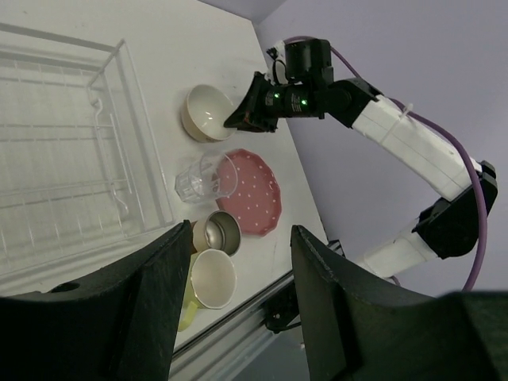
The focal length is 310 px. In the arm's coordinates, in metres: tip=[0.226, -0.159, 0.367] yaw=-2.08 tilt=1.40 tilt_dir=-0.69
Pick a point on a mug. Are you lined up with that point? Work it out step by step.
Mug: at (210, 279)
Where the gripper would land, going straight down: (40, 291)
Gap right in the image ≈ 0.203 m
Gap up in the image ≈ 0.032 m
Image right, in the arm's axes = (cos(yaw), sin(yaw)) = (cos(-2.08), sin(-2.08)) = (-0.487, -0.873)
Image up, in the arm's axes = (-sin(yaw), cos(yaw)) = (0.873, -0.487)
Move = gap right × image right + gap up × image up = 0.203 × (-0.487, -0.873) + 0.032 × (0.873, -0.487) = (-0.071, -0.193) m
Target = tip + move = (0.226, -0.159) + (-0.071, -0.193) = (0.155, -0.352) m
Distance to move = √((-0.071)² + (-0.193)²) = 0.206 m
Lined up (within 0.02 m)? 0.206 ≥ 0.02, so no
